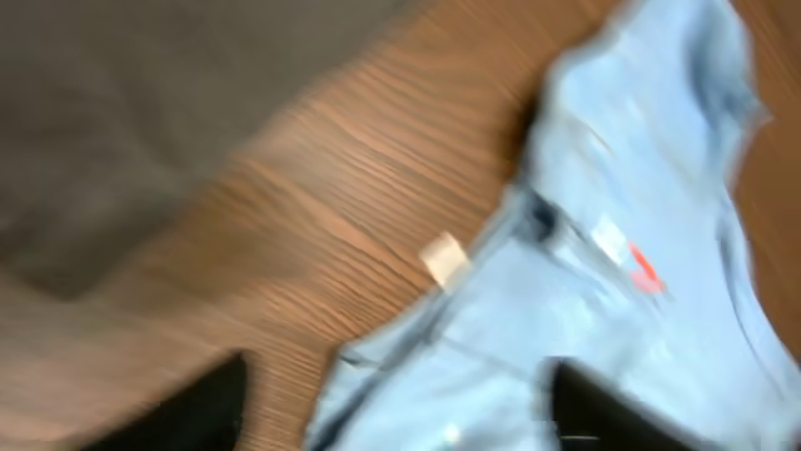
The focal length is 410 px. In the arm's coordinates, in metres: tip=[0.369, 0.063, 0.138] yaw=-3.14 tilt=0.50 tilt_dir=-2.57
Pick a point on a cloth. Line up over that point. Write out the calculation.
Cloth: at (607, 286)
Spot straight below the gripper: (290, 239)
Offset right in the picture ≈ 0.261 m
Offset up in the picture ≈ -0.062 m
Picture right, in the arm's axes = (cos(yaw), sin(yaw)) = (cos(-3.14), sin(-3.14)) = (-1.000, -0.002)
Picture up, in the arm's axes = (-sin(yaw), cos(yaw)) = (0.002, -1.000)
Move = offset right * picture right + offset up * picture up = 0.261 * (-1.000, -0.002) + (-0.062) * (0.002, -1.000) = (-0.261, 0.061) m
New position = tip + move = (0.369, 0.063) + (-0.261, 0.061) = (0.108, 0.124) m
Length of the move = sqrt((-0.261)^2 + 0.061^2) = 0.268 m
Lined up already (within 0.02 m)? 0.268 >= 0.02, so no
